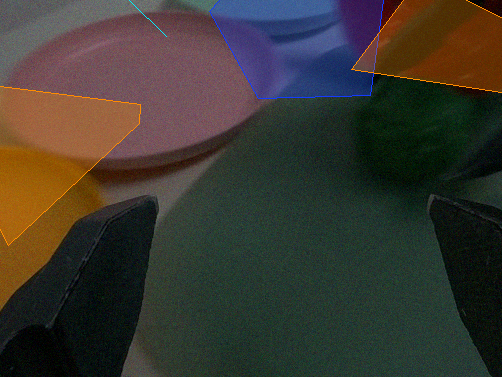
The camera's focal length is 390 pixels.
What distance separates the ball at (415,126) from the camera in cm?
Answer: 18.7
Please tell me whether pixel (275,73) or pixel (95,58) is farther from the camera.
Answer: pixel (95,58)
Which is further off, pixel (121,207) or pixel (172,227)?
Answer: pixel (172,227)
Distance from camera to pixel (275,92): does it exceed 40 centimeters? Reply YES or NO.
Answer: NO
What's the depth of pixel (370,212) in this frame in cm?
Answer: 20.7
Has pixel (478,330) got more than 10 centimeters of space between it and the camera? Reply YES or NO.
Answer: NO
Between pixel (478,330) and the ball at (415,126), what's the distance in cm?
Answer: 12.7
